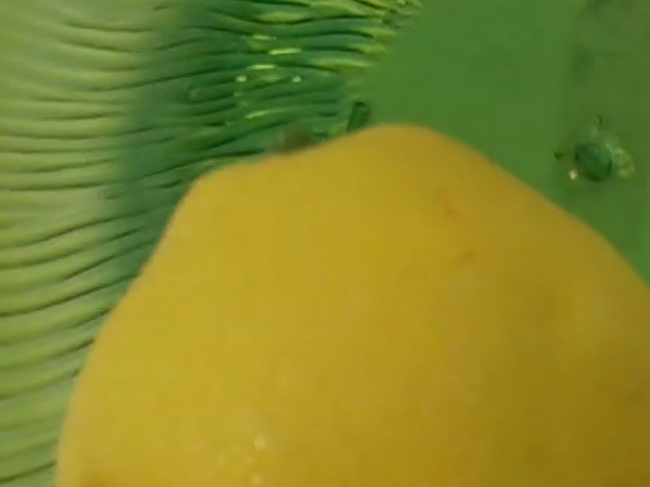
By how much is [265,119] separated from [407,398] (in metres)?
0.147

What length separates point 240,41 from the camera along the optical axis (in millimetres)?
239

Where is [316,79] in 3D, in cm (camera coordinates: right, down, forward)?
(-0.2, -3.0, 24.8)

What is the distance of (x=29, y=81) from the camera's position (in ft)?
0.711

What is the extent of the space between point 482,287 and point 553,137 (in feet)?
0.476

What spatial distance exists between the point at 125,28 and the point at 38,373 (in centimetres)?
5.8

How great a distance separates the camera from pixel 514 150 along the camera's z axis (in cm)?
24.8

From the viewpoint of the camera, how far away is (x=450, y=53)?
25.2 cm

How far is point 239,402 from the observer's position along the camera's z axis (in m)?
0.103

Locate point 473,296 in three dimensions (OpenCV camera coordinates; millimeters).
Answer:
(11, 4, 105)

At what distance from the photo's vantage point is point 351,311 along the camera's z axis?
104mm

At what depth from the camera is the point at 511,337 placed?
0.105 metres

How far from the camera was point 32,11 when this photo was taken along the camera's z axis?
0.216m

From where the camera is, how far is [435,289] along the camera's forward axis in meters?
0.105

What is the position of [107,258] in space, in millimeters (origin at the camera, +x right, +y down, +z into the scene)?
(-35, 2, 222)

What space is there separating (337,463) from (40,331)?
124 millimetres

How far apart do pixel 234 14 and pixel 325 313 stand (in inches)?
5.56
